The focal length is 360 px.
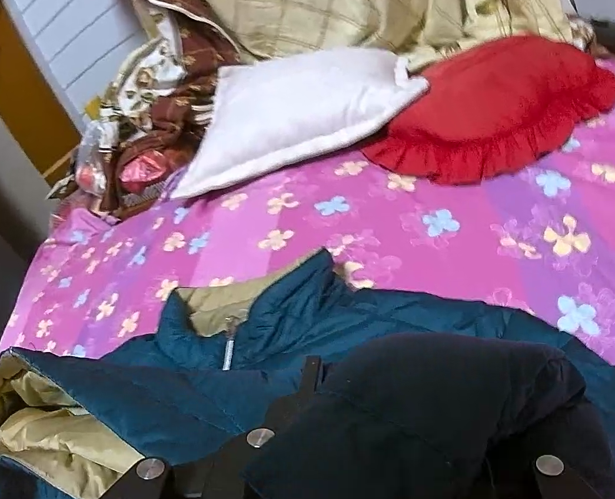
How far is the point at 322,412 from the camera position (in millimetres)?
72

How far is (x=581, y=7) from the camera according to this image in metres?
0.610

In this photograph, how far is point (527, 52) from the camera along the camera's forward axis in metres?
0.401

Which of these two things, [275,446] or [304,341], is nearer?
[275,446]

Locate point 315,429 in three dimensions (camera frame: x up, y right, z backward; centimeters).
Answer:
(-3.7, 0.1, -6.9)

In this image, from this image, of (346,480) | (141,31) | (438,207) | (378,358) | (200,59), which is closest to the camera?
(346,480)

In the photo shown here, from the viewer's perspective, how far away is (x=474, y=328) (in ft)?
0.747

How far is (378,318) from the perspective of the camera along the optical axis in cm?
26.7

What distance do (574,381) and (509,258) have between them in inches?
8.89

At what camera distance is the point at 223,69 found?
0.760 meters

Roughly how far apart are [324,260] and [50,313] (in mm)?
599

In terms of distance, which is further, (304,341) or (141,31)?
(141,31)

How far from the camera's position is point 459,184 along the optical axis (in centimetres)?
37.9

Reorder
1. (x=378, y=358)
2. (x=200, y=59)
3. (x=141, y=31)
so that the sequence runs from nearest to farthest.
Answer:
(x=378, y=358) < (x=200, y=59) < (x=141, y=31)

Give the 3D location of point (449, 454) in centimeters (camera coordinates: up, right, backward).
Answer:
(-4.1, 2.8, -6.1)

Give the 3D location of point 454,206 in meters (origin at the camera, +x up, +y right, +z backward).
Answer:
(0.048, 0.154, -0.361)

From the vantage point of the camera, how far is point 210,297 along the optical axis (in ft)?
1.242

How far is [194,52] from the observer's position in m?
0.730

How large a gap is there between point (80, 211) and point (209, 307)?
2.159ft

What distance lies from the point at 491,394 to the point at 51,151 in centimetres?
149.9

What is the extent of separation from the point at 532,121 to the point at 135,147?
0.793 meters

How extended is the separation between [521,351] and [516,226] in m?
0.271

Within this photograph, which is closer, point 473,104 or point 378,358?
point 378,358
